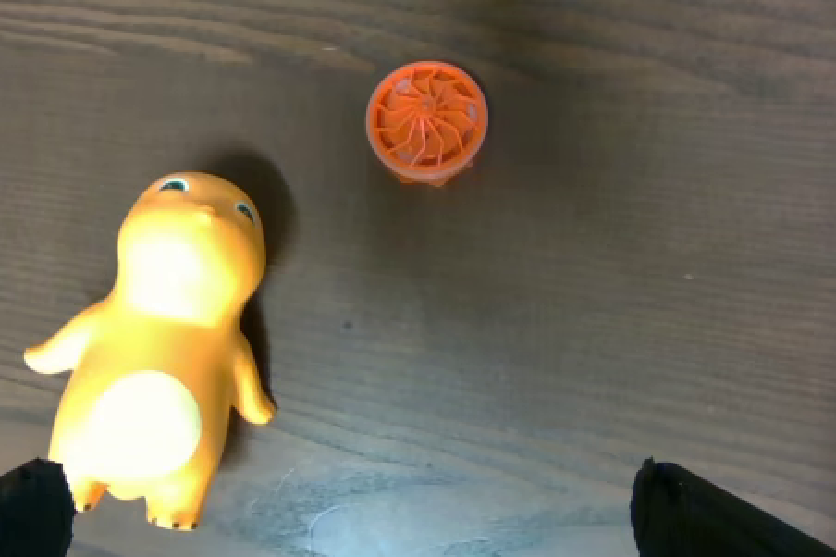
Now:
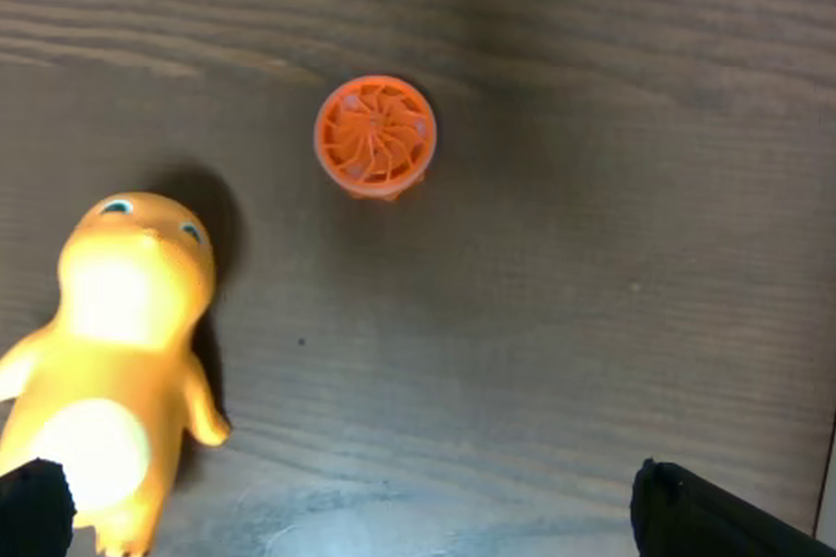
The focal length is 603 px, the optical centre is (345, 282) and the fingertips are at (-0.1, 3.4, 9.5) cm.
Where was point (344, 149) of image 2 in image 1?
[396, 133]
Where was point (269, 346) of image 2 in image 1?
[315, 329]
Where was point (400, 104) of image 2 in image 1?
[452, 89]
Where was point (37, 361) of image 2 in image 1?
[94, 334]
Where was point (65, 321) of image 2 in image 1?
[121, 295]
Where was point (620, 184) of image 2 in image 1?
[673, 172]
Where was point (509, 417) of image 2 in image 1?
[555, 405]
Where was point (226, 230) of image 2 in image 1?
[276, 213]
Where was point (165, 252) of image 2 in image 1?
[219, 230]
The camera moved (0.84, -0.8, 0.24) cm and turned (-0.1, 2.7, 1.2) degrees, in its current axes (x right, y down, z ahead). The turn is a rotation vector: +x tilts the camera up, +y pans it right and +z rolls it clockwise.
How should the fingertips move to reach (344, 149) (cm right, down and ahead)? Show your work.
Match in image 1: (396, 133)
Lens distortion: small
Corrected for the turn = (396, 133) rotated by (0.1, -2.7, -1.2) degrees = (364, 132)
Shift in x = 364 − 344 = 20 px
Pixels from centre = 364 − 345 = 19 px
Depth = (focal length × move right − pixels from centre × move ahead) ÷ shift = (603 × 0.84 − 19 × 0.24) ÷ 20 = (506.52 − 4.56) ÷ 20 = 501.96 ÷ 20 = 25.1 cm
Right of the camera = (x − centre x) × depth ÷ focal length = (344 − 345) × 25.1 ÷ 603 = 0.0 cm
Down from the camera = (y − centre y) × depth ÷ focal length = (149 − 282) × 25.1 ÷ 603 = -5.5 cm
Offset = (right, down, depth) − fingertips = (0.0, -5.5, 25.1) − (-0.1, 3.4, 9.5) = (0.1, -8.9, 15.6) cm
Between the fingers? no
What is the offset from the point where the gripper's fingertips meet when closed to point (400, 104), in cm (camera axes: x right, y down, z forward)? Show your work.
Match in image 1: (452, 89)
Lens distortion: small
Corrected for the turn = (452, 89) rotated by (0.1, -2.7, -1.2) degrees = (419, 87)
Shift in x = 419 − 400 = 19 px
Pixels from centre = 419 − 345 = 74 px
Depth = (focal length × move right − pixels from centre × move ahead) ÷ shift = (603 × 0.84 − 74 × 0.24) ÷ 19 = (506.52 − 17.76) ÷ 19 = 488.76 ÷ 19 = 25.7 cm
Right of the camera = (x − centre x) × depth ÷ focal length = (400 − 345) × 25.7 ÷ 603 = 2.3 cm
Down from the camera = (y − centre y) × depth ÷ focal length = (104 − 282) × 25.7 ÷ 603 = -7.6 cm
Offset = (right, down, depth) − fingertips = (2.3, -7.6, 25.7) − (-0.1, 3.4, 9.5) = (2.4, -11.0, 16.2) cm
Between the fingers? no
